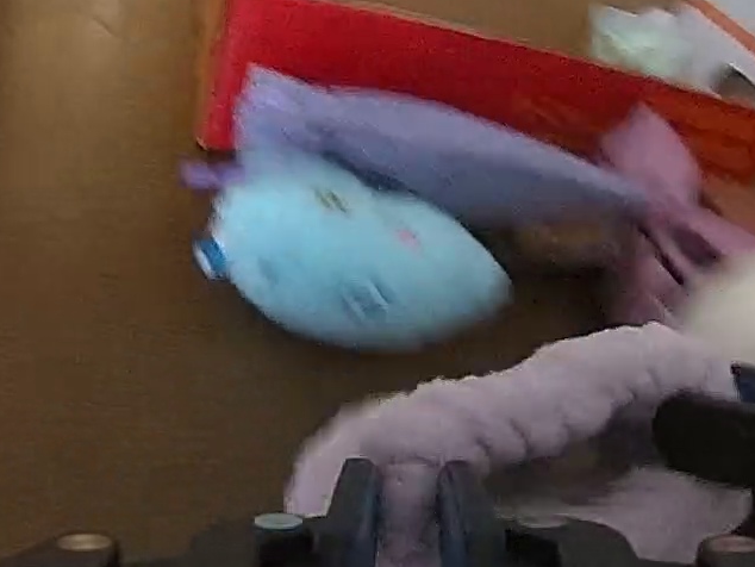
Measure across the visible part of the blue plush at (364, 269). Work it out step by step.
Actual span ~ 8.4 cm
Edge pixels: (214, 208), (482, 318)
Span in the image = sqrt((482 - 214)**2 + (318 - 208)**2) = 290 px
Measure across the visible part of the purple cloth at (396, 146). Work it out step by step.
Actual span ~ 13.4 cm
Edge pixels: (239, 98), (614, 214)
Span in the image = sqrt((614 - 239)**2 + (214 - 98)**2) = 393 px
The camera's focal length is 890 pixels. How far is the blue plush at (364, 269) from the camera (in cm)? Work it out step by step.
Distance = focal length * actual span / span in the image = 890 * 8.4 / 290 = 25.8 cm
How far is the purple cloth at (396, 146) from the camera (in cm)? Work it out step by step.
Distance = focal length * actual span / span in the image = 890 * 13.4 / 393 = 30.3 cm
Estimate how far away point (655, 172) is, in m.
0.338
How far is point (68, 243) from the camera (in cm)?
26.8
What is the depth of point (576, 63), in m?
0.346
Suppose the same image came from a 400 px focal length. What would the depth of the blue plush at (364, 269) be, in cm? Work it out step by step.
Distance = focal length * actual span / span in the image = 400 * 8.4 / 290 = 11.6 cm
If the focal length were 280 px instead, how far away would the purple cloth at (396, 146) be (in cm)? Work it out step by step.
Distance = focal length * actual span / span in the image = 280 * 13.4 / 393 = 9.5 cm
